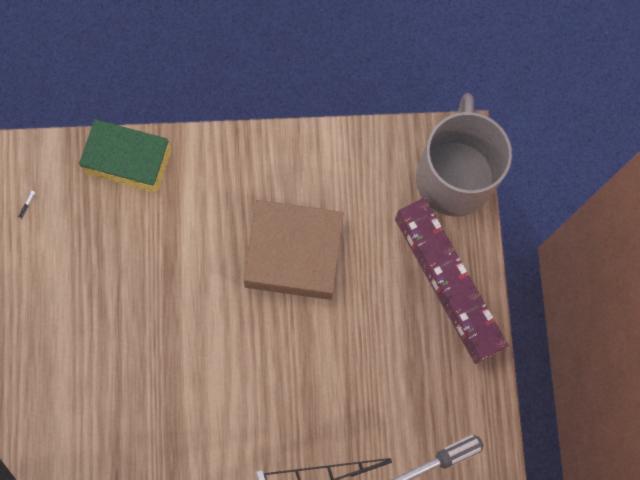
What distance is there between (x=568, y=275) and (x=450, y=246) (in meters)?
0.738

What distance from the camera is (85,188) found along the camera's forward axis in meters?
1.117

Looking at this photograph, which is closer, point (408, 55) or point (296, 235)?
point (296, 235)

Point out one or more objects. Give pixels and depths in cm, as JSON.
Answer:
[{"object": "mug", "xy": [463, 162], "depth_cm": 113.3}, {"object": "sponge", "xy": [125, 156], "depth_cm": 109.0}]

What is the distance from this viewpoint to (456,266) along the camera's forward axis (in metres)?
1.065

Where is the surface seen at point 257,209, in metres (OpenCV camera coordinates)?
(-0.069, -0.034, 1.073)

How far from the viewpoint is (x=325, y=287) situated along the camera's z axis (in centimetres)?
105.4

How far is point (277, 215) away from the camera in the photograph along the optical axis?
3.517 feet

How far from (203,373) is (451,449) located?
0.960 feet

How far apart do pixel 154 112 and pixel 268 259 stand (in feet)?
3.314

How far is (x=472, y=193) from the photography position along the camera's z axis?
103.1 centimetres

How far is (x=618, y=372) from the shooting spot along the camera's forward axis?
4.928 feet

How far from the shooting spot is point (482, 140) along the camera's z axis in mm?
1104

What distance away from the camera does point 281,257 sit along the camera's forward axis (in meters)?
1.061

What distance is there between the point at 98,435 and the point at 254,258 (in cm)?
25.5

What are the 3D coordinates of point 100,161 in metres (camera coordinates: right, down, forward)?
(-0.246, -0.088, 1.088)

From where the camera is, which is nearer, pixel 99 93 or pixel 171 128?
pixel 171 128

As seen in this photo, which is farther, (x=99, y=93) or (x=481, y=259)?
(x=99, y=93)
